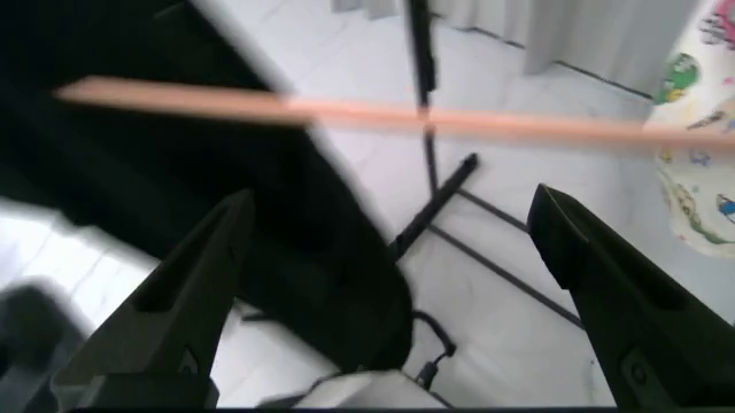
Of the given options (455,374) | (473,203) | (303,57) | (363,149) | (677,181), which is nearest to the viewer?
(677,181)

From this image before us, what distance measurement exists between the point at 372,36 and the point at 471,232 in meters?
0.982

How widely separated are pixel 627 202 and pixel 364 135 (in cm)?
81.9

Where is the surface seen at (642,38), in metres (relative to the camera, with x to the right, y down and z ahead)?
(0.782, -0.470, 1.026)

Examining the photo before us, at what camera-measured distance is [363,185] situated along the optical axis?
47.99 inches

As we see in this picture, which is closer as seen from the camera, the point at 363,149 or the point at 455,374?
the point at 455,374

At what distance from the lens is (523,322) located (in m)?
0.907

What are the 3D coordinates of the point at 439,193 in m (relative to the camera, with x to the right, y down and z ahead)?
(0.216, -0.035, 1.081)

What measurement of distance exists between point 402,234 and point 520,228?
0.328m

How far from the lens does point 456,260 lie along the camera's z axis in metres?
1.020

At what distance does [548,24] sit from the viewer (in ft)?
3.763

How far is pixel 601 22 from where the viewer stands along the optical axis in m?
1.078

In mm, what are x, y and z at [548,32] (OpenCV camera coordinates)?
(585, -551, 1169)

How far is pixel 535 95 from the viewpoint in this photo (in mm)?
1228

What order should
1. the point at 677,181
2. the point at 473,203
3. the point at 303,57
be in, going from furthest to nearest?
the point at 303,57 > the point at 473,203 > the point at 677,181

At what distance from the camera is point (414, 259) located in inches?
41.30

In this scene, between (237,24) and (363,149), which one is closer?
(363,149)

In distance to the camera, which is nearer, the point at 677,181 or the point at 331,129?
the point at 677,181

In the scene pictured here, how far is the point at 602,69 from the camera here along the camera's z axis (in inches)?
45.98

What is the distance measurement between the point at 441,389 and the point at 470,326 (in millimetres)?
167

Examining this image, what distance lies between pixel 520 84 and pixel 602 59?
245 mm

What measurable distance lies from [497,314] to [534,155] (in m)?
0.505

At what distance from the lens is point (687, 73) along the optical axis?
1.220ft
